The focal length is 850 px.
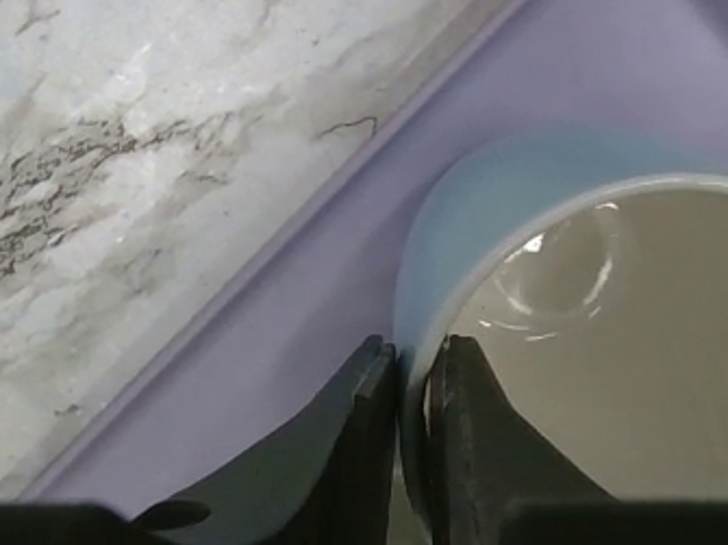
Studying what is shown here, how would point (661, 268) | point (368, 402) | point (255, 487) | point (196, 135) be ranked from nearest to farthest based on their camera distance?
point (255, 487) → point (368, 402) → point (661, 268) → point (196, 135)

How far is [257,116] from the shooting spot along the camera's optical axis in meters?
0.220

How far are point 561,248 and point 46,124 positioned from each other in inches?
5.22

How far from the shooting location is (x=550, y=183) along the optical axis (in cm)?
13.0

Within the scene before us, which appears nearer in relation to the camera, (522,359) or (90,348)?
(522,359)

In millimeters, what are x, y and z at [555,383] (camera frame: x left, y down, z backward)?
(-47, 27, -206)

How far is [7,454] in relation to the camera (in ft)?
0.813

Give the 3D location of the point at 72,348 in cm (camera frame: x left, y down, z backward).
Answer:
(7.7, 2.0, -23.8)

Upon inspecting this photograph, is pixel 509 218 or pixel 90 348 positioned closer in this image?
pixel 509 218

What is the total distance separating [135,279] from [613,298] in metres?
0.125

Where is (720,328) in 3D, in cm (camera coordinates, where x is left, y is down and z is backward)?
(-7.6, 1.2, -17.4)

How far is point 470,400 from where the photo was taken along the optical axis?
10.7cm

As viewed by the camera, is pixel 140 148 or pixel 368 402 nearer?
pixel 368 402

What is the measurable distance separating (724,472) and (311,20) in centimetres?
14.1

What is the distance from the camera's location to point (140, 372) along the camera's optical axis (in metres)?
0.238

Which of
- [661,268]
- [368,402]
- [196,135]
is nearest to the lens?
[368,402]

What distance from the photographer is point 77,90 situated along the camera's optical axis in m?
0.217

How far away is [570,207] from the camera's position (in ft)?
0.376

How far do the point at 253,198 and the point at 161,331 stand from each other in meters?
0.045

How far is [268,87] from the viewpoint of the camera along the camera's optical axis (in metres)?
0.217

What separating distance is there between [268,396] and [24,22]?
0.370ft

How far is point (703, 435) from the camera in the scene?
17.2cm

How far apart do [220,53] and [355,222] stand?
54 mm
